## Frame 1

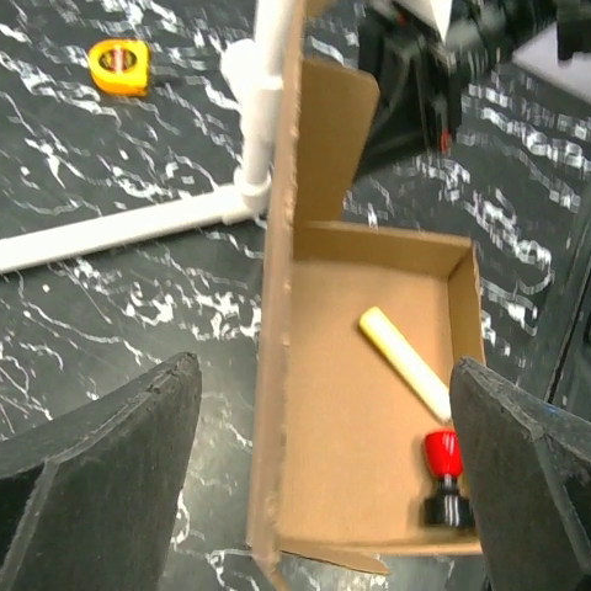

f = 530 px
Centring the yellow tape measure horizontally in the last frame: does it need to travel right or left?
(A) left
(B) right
B
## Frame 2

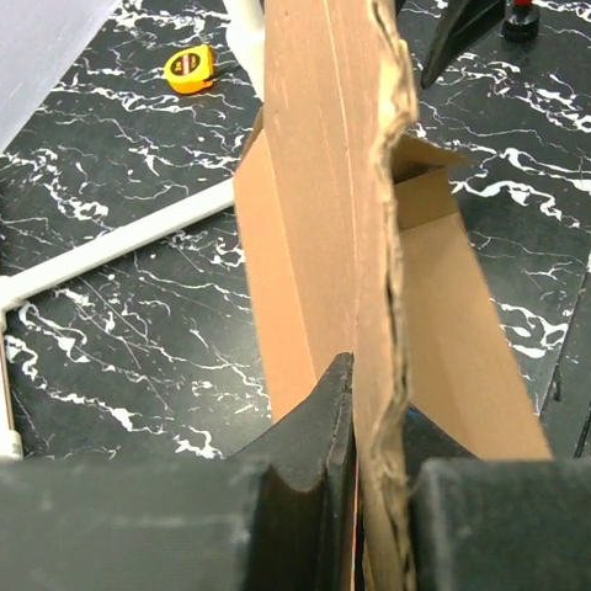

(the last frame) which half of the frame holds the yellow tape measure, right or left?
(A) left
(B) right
A
